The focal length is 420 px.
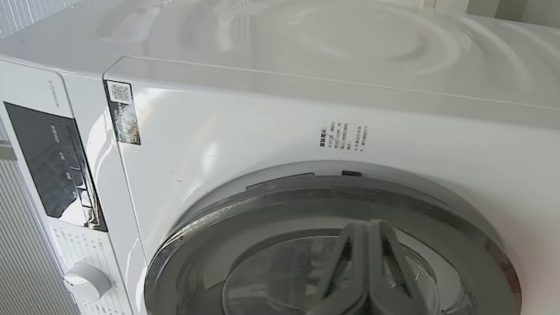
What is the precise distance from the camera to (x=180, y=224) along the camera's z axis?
0.458 m

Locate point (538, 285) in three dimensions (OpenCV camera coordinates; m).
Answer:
(0.323, 0.162, 0.477)

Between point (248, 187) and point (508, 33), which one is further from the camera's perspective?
point (508, 33)

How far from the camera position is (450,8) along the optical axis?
1053mm

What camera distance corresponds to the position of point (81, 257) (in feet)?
1.882

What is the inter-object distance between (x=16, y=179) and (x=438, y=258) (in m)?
1.551

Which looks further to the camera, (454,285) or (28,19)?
(28,19)

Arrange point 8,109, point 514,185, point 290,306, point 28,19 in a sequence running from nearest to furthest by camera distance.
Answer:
1. point 514,185
2. point 8,109
3. point 290,306
4. point 28,19

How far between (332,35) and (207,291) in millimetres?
358

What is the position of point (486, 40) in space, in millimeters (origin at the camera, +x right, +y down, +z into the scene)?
(292, -170, 560)

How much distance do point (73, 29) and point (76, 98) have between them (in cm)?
11.4

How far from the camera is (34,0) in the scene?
3.948ft

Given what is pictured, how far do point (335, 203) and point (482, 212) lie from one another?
0.565ft

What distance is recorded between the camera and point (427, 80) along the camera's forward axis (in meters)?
0.434

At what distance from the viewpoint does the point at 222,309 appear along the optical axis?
1.831 ft

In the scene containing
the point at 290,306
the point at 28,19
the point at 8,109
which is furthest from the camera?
the point at 28,19

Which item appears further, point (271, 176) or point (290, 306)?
point (290, 306)

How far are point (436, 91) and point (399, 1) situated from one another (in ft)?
2.503

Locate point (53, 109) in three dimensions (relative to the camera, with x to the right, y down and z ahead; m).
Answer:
(-0.221, -0.047, 0.447)

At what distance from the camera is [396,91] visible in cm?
40.8

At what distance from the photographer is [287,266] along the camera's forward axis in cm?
52.1

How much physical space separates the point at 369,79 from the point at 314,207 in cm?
14.5

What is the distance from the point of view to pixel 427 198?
1.252 feet
